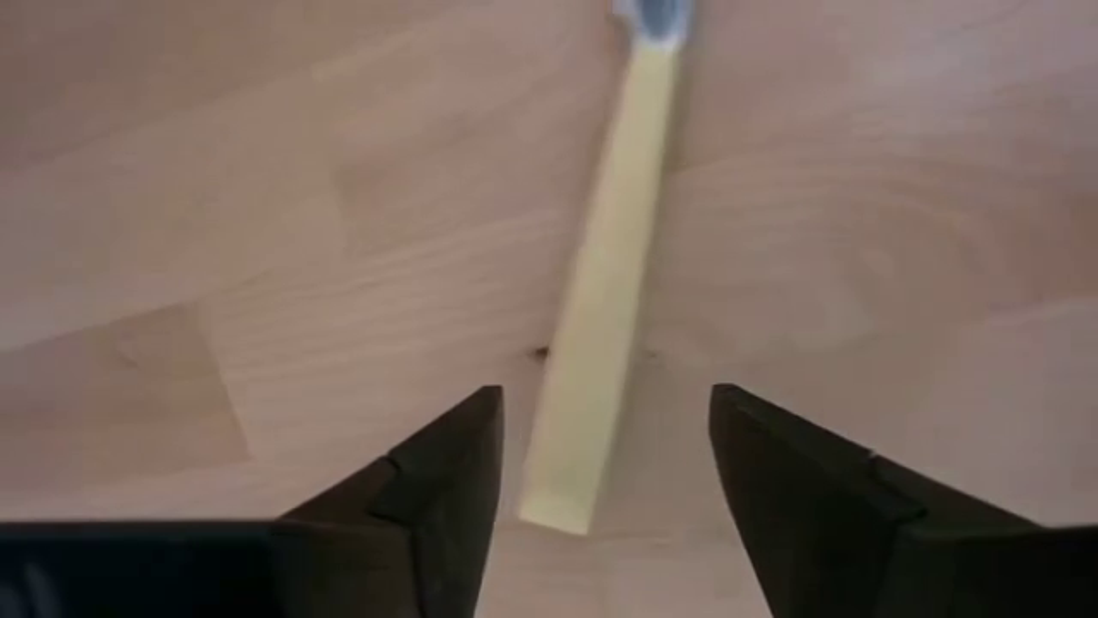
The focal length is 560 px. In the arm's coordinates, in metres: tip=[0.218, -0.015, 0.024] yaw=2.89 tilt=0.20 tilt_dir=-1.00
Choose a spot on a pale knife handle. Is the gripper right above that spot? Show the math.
Pale knife handle: at (599, 294)
Where the gripper would land: (611, 363)
Error right in the picture ≈ -0.003 m
Error up in the picture ≈ 0.017 m
Picture right, in the arm's axes = (cos(yaw), sin(yaw)) = (cos(2.89), sin(2.89)) = (-0.969, 0.249)
Picture up, in the arm's axes = (-sin(yaw), cos(yaw)) = (-0.249, -0.969)
Move = error right * picture right + error up * picture up = -0.003 * (-0.969, 0.249) + 0.017 * (-0.249, -0.969) = (-0.001, -0.017) m
Target = tip + move = (0.218, -0.015) + (-0.001, -0.017) = (0.217, -0.032) m
Distance to move = sqrt((-0.001)^2 + (-0.017)^2) = 0.017 m
Lined up (within 0.02 m)? 0.017 < 0.02, so yes
